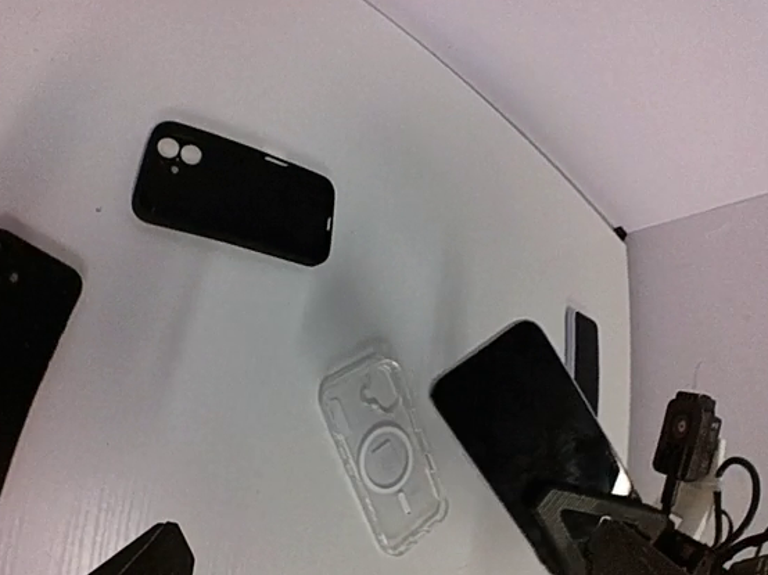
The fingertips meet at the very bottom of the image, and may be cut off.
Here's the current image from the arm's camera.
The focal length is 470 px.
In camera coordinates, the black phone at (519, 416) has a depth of 9.2 inches.
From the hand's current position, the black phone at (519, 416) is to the right.
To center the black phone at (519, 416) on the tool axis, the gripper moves 2.7 inches right and 2.3 inches down.
